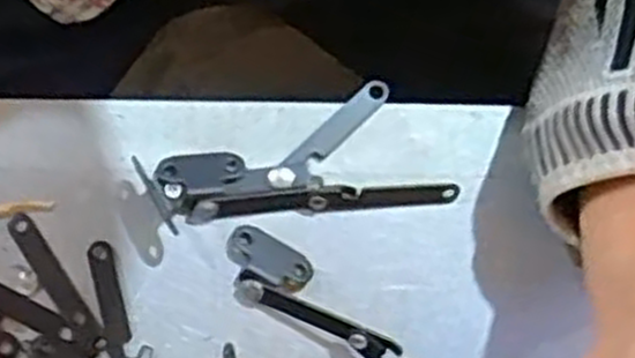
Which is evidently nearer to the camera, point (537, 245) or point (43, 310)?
point (43, 310)

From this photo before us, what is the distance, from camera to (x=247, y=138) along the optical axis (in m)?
0.316

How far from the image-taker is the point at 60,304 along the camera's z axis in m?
0.297

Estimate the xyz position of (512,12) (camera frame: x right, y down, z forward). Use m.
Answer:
(0.100, -0.089, 0.515)

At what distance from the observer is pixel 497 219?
329mm

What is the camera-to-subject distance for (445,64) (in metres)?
0.529

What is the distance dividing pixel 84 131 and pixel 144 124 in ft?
0.069

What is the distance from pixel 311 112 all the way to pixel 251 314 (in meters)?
0.072

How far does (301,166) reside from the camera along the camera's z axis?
317 millimetres

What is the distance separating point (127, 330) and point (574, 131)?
153 mm

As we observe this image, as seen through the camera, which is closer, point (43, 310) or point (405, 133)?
point (43, 310)

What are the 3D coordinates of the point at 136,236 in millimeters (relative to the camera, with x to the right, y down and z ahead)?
(-61, 19, 306)

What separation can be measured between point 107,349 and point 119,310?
13 mm

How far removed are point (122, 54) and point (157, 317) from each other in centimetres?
27.0

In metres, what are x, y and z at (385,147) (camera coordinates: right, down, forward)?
(0.022, -0.011, 0.324)

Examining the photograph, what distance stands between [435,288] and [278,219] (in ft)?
0.188

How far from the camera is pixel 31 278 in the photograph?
296 mm

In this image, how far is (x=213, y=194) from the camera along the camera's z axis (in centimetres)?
30.8

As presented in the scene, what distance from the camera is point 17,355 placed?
0.292 meters

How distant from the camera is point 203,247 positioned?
0.310 metres
